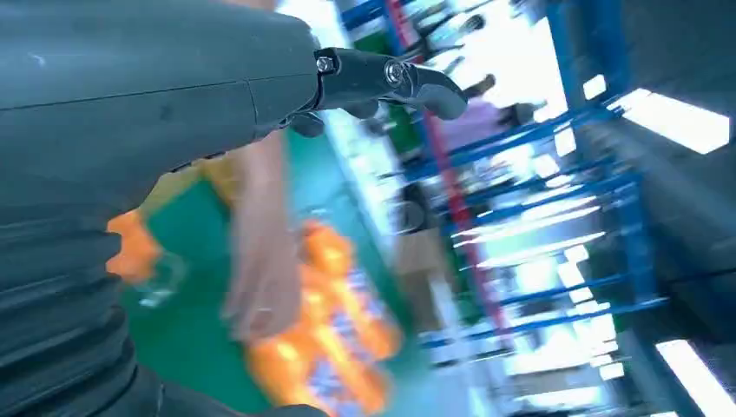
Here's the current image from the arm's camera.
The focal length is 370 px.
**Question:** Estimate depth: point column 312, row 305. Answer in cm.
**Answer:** ~48.6 cm

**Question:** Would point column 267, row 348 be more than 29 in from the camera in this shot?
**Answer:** nope

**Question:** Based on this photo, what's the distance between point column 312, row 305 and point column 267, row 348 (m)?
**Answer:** ~0.089 m

